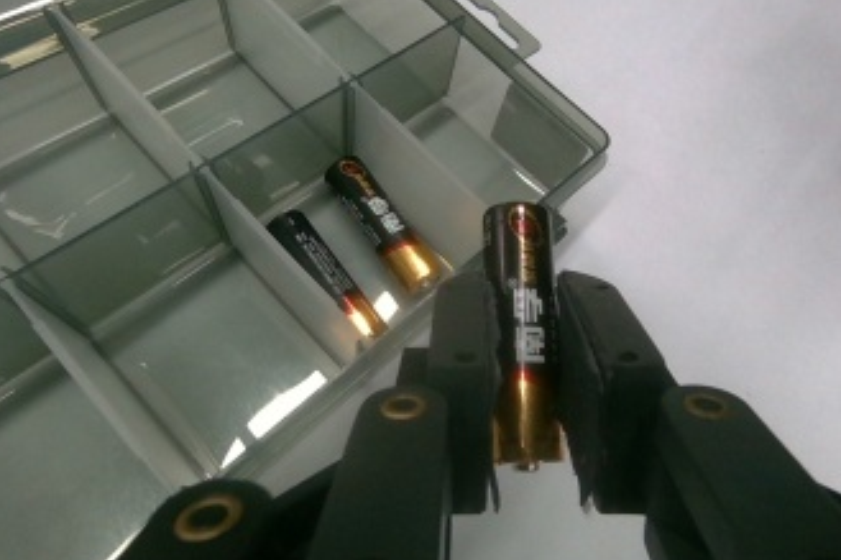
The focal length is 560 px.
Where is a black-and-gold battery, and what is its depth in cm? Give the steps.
Location: (517, 264)
Opposite edges: (515, 202), (530, 468)
Apparent size = √((530 - 515)² + (468 - 202)²) = 266 px
Real size ≈ 4.3 cm
Distance = focal length × real size / apparent size = 560 × 4.3 / 266 = 9.1 cm
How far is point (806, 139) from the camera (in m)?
0.250
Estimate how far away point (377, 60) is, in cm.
21.6
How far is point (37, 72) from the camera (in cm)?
18.1
